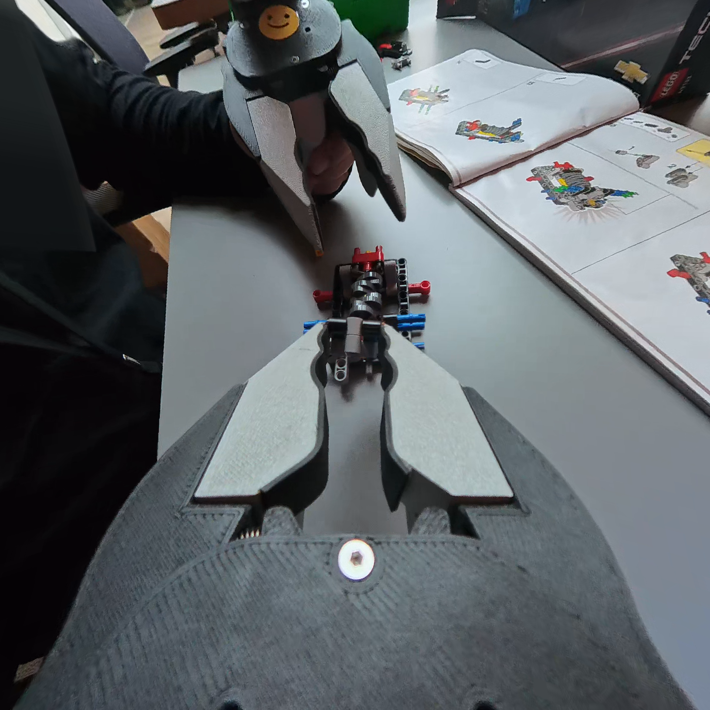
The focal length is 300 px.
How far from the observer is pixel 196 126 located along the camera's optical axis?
0.980ft

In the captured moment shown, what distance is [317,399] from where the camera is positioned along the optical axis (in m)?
0.089

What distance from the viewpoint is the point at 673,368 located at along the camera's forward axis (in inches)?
6.28

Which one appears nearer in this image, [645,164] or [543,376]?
[543,376]

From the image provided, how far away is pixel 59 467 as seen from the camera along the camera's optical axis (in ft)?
0.643

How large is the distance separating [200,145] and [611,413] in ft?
1.354

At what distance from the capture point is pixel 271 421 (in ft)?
0.267

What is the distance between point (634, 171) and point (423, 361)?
282mm

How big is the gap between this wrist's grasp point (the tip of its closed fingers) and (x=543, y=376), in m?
0.117

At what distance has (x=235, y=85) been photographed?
18.8 cm

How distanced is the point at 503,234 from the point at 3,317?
34.5cm

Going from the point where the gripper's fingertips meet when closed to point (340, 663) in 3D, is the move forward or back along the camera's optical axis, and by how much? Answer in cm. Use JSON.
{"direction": "back", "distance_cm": 11.3}

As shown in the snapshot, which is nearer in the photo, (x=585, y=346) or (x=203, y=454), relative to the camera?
(x=203, y=454)

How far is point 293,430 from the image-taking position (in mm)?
79

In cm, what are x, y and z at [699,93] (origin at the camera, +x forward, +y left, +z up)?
(27.5, -31.9, 24.2)

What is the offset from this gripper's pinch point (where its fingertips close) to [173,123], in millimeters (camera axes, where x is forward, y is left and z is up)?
(147, 182, 219)

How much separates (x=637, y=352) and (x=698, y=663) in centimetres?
13.6

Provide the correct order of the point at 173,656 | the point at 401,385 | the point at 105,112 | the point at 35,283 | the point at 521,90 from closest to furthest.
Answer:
the point at 173,656 < the point at 401,385 < the point at 35,283 < the point at 105,112 < the point at 521,90

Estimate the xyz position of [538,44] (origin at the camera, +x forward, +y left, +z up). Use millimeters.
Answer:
(373, -230, 388)

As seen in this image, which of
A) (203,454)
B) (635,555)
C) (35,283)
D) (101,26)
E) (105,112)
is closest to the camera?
(203,454)

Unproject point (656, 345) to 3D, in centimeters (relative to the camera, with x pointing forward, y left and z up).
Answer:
(16.8, -17.0, 0.6)

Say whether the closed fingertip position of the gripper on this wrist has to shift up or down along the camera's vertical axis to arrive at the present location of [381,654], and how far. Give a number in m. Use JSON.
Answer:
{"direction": "down", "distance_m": 0.054}

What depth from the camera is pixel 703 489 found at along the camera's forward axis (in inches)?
5.36

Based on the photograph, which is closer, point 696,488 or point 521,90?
point 696,488

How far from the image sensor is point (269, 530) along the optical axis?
0.187 feet

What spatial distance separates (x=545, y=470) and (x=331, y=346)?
0.099 metres

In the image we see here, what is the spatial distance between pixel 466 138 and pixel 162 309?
13.96 inches
